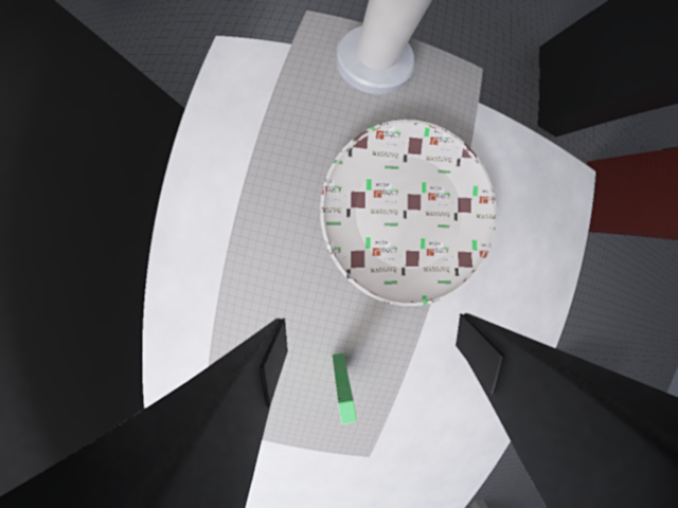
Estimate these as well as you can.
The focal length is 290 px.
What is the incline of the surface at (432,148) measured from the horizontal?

22°

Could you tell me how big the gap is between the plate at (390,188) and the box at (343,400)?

7.6cm

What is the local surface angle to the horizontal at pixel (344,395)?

90°

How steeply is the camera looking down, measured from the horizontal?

82°

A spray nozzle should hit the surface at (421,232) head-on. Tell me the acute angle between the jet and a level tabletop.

90°

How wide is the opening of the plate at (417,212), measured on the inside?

19.2cm

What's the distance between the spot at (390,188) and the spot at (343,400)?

21.5cm

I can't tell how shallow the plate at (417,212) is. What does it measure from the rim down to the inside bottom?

1.8cm

